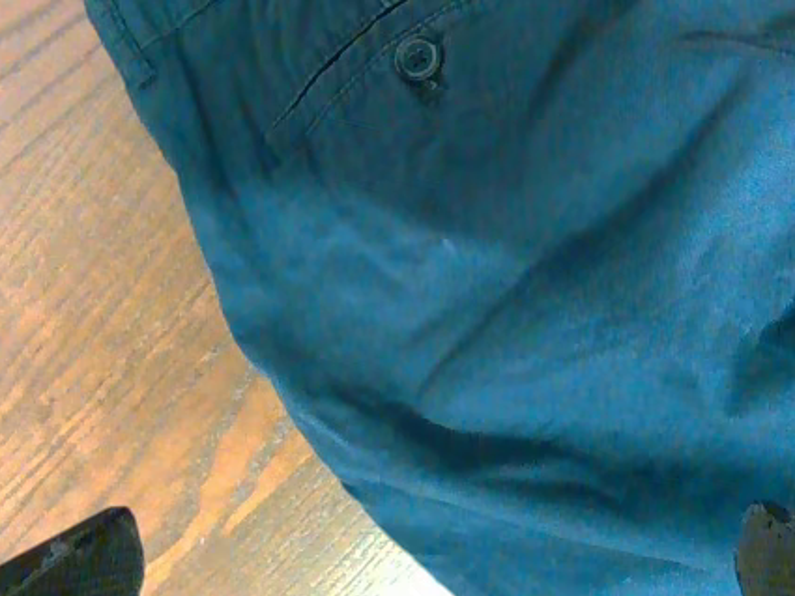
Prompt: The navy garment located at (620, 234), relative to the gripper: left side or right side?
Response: Right, that's it.

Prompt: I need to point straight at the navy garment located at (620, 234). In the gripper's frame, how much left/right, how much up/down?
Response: You'd move 2.2 in right and 0.9 in up.

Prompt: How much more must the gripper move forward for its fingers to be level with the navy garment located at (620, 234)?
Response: 4.2 in in the pointing direction.

